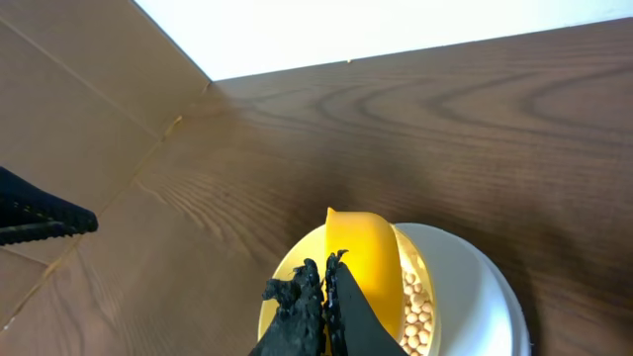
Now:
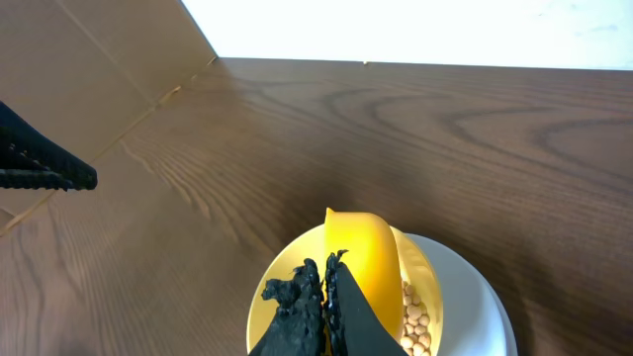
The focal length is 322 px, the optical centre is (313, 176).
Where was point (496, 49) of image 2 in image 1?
[471, 25]
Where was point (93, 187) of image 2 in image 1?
[95, 229]
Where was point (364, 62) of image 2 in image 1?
[348, 61]
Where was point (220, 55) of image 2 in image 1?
[213, 79]
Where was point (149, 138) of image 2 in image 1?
[159, 171]
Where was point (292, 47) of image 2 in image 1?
[278, 59]
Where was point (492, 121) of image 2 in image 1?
[477, 96]
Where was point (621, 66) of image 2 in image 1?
[599, 18]
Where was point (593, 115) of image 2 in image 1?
[577, 72]
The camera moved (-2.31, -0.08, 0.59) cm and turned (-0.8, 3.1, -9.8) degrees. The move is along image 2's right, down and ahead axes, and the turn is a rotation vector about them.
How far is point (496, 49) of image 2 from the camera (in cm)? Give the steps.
Same point in image 1: (471, 25)
Lens distortion: small
Without the rotation = (471, 25) rotated by (0.8, -3.1, 9.8) degrees = (474, 51)
Shift in x = 474 - 496 = -22 px
Pixels from centre = 474 - 313 = 161 px
Depth = (focal length * move right - pixels from centre * move ahead) / shift = (322 * (-2.31) - 161 * 0.59) / (-22) = (-743.82 - 94.99) / (-22) = -838.81 / (-22) = 38.1 cm
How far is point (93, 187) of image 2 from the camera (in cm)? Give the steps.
Same point in image 1: (95, 229)
Lens distortion: small
Without the rotation = (95, 229) rotated by (0.8, -3.1, 9.8) degrees = (63, 186)
Shift in x = 63 - 93 = -30 px
Pixels from centre = 63 - 313 = -250 px
Depth = (focal length * move right - pixels from centre * move ahead) / shift = (322 * (-2.31) - (-250) * 0.59) / (-30) = (-743.82 - (-147.5)) / (-30) = -596.32 / (-30) = 19.9 cm
